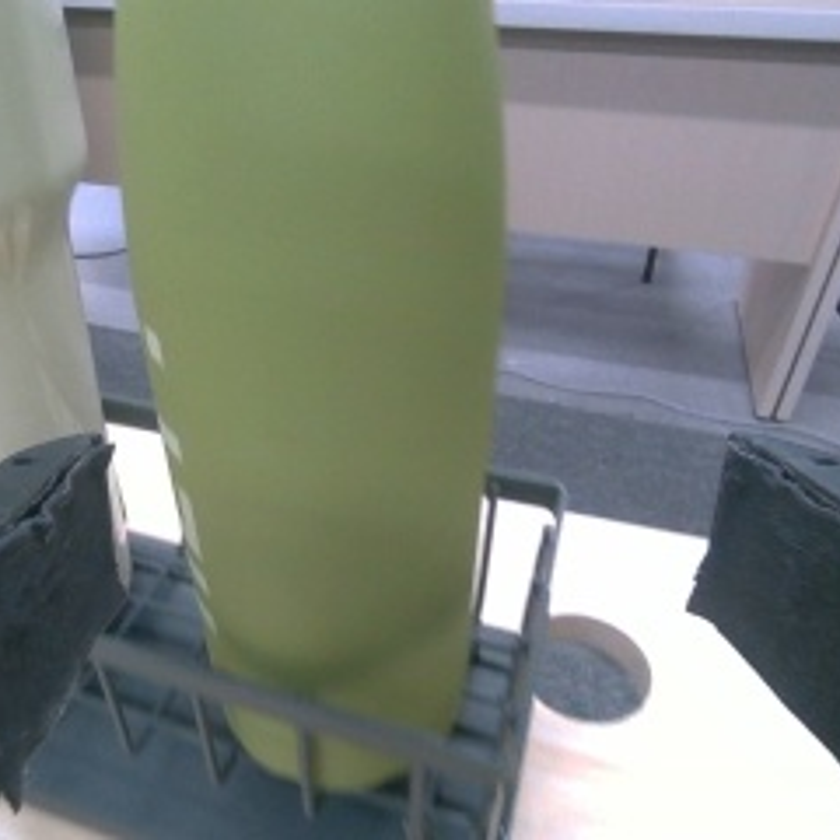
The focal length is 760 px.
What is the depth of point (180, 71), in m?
0.104
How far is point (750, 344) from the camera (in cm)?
166.8
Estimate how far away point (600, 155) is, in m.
1.298
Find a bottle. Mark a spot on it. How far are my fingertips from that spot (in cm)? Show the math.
Where the fingertips would meet: at (398, 478), depth ≈ 11.2 cm
Bottle: at (309, 159), depth ≈ 10.6 cm
Forward = object depth - fingertip depth = 10.6 - 11.2 = -0.6 cm
Right of the fingertips ≈ -1.3 cm
Down from the fingertips ≈ -4.5 cm
Total distance = √(forward² + right² + down²) = √((-0.6)² + (-1.3)² + (-4.5)²) = 4.7 cm
